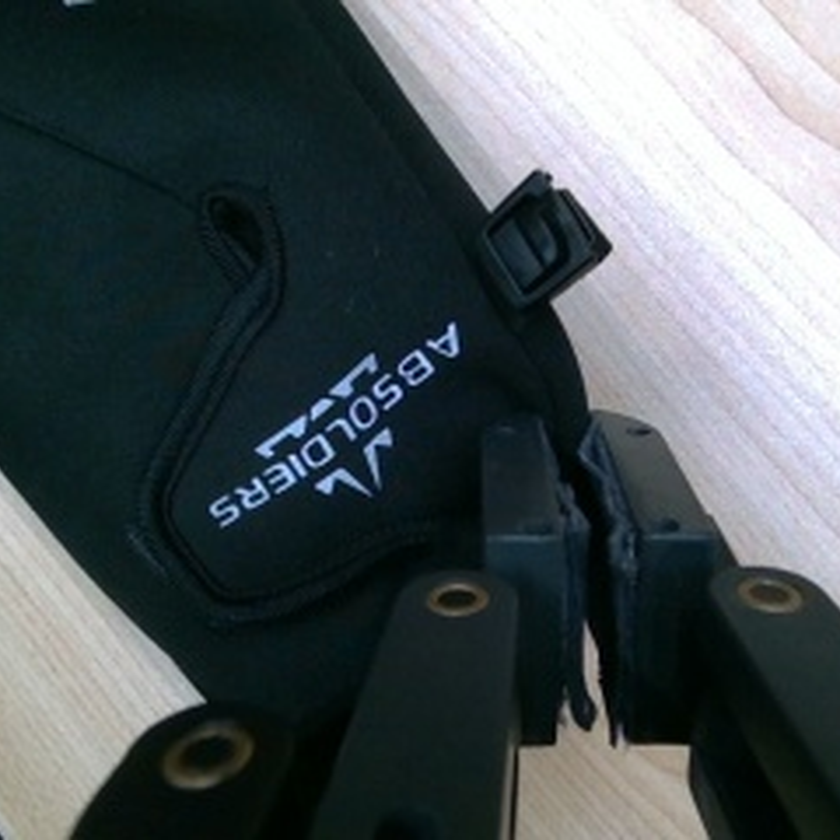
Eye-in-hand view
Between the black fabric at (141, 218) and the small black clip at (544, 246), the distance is 60mm.
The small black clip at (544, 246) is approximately 14mm in width.
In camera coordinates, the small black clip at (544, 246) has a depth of 95mm.
